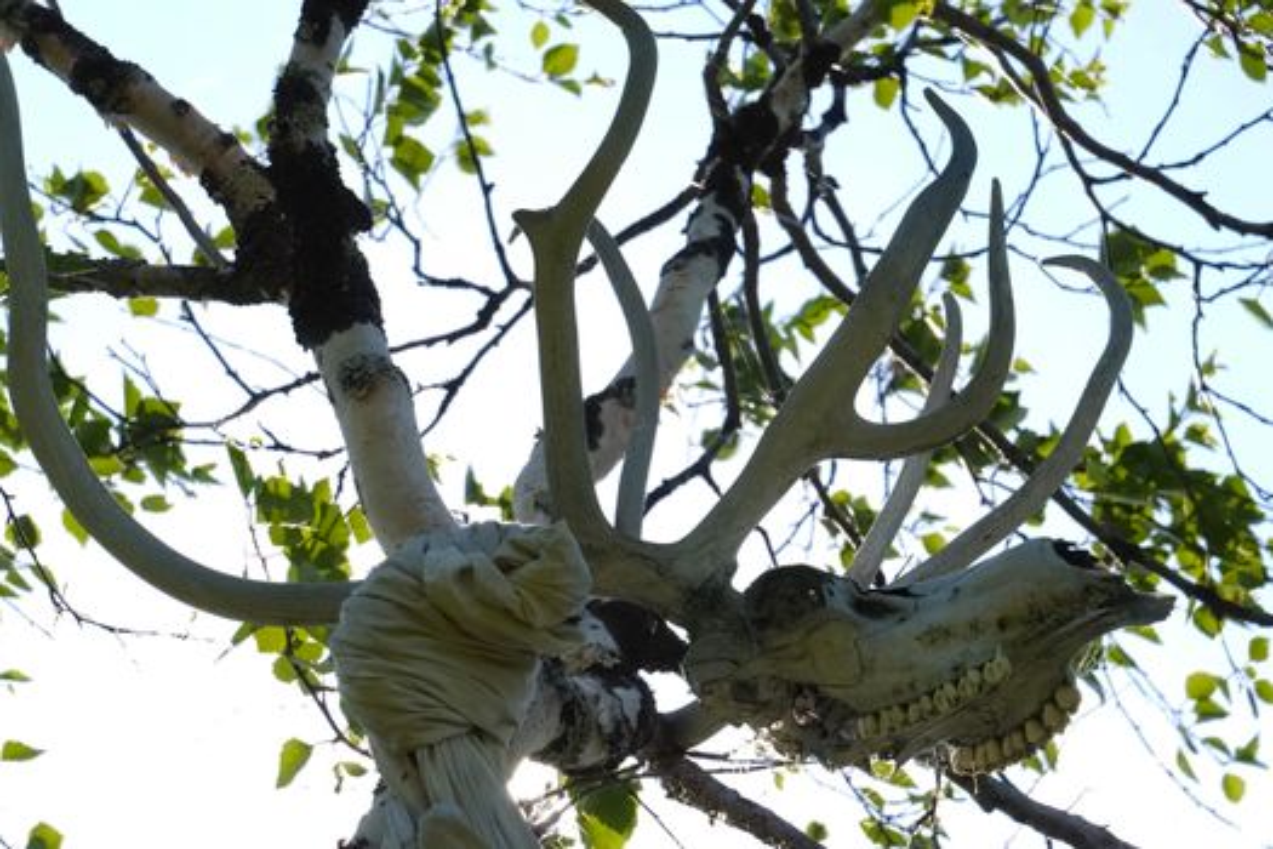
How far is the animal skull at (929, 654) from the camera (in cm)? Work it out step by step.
Endpoints: (685, 666), (1170, 615)
Actual size ≈ 27.9 cm
Apparent size = sqrt((1170 - 685)^2 + (666 - 615)^2) = 488 px
Focal length ≈ 5610 px
Distance = focal length * actual size / apparent size = 5610 * 27.9 / 488 = 320.7 cm
